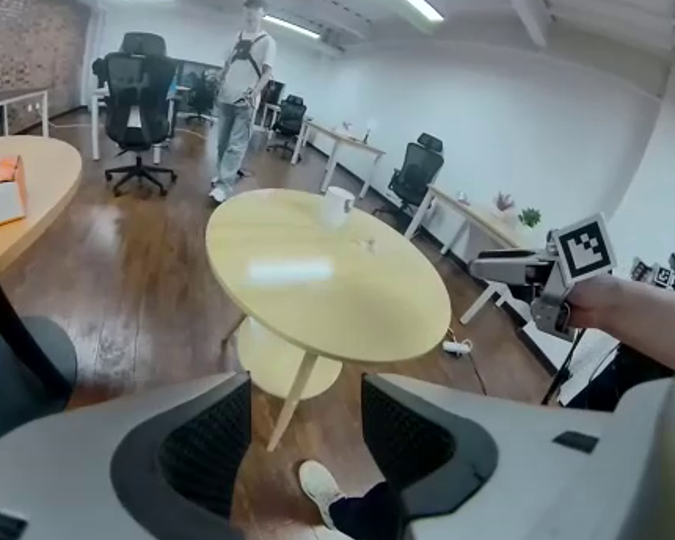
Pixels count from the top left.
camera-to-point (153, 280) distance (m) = 1.028
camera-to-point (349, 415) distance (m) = 0.953
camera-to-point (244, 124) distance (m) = 1.655
